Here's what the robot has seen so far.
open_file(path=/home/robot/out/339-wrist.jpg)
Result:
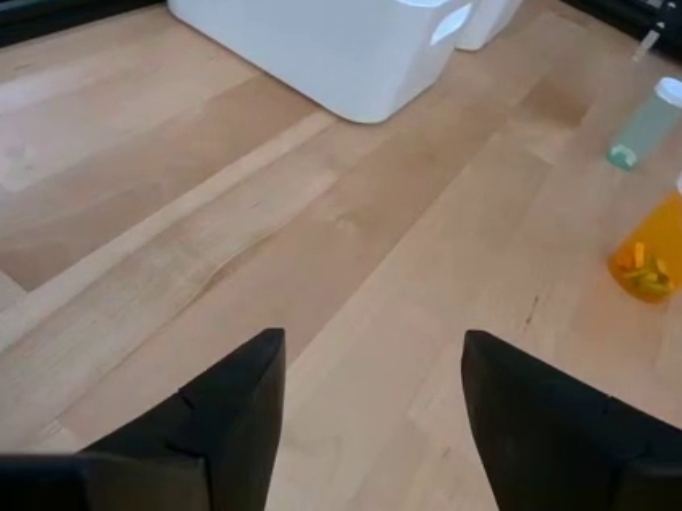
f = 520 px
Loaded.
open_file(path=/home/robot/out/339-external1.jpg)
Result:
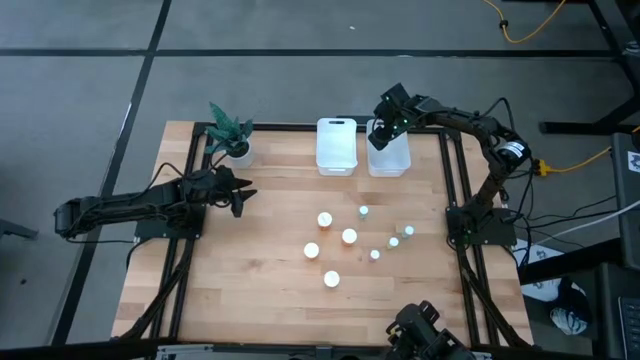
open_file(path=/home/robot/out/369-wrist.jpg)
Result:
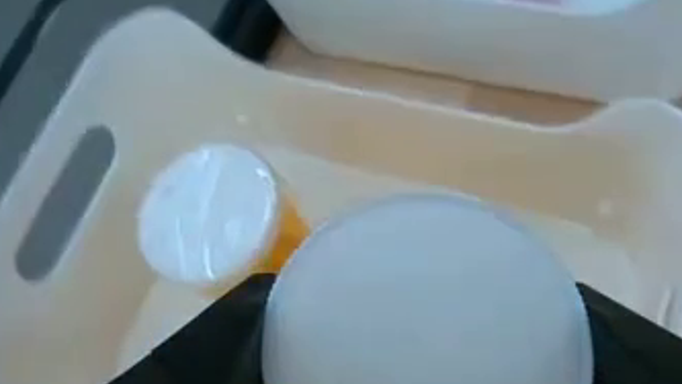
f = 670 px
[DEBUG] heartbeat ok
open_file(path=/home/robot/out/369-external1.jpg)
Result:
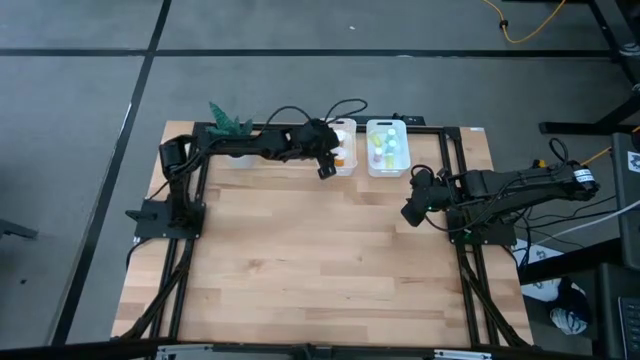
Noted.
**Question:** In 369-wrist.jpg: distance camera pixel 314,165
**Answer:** around 26.8 centimetres

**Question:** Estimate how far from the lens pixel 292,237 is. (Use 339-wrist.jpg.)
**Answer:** around 24.7 centimetres

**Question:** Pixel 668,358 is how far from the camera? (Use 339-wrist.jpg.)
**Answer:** around 26.5 centimetres

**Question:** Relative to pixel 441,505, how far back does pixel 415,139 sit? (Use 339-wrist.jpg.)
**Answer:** around 15.2 centimetres

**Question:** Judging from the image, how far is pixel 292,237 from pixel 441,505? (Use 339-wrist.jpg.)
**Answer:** around 13.0 centimetres

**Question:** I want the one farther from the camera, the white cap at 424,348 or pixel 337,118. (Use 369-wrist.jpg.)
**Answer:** pixel 337,118

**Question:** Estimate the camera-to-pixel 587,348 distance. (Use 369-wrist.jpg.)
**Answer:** around 8.3 centimetres

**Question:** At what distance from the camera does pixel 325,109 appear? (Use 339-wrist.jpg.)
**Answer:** around 32.7 centimetres

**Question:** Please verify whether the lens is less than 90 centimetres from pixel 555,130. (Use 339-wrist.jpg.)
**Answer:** yes

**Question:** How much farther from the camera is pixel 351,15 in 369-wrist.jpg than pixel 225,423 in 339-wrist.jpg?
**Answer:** 19.1 centimetres

